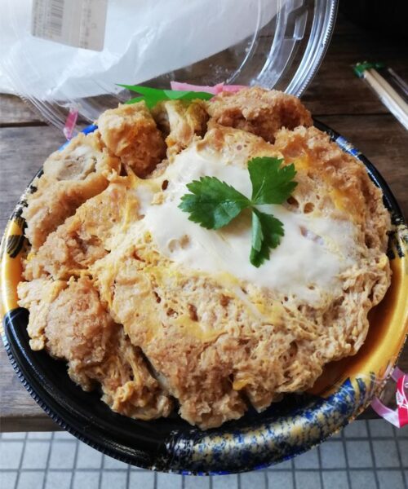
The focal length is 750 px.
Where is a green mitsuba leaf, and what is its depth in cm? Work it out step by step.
Pixel: (212, 202)
Opposite edges: (181, 200), (248, 205)
Apparent size = √((248 - 181)² + (205 - 200)²) = 67 px
Actual size ≈ 2.9 cm
Distance from the camera = focal length × actual size / apparent size = 750 × 2.9 / 67 = 32.5 cm
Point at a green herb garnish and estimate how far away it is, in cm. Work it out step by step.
Pixel: (232, 203)
Opposite edges: (181, 209), (290, 195)
Apparent size = √((290 - 181)² + (209 - 195)²) = 110 px
Actual size ≈ 4.7 cm
Distance from the camera = focal length × actual size / apparent size = 750 × 4.7 / 110 = 32.0 cm
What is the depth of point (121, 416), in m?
0.311
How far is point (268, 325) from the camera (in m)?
0.300
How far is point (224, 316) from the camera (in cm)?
30.2
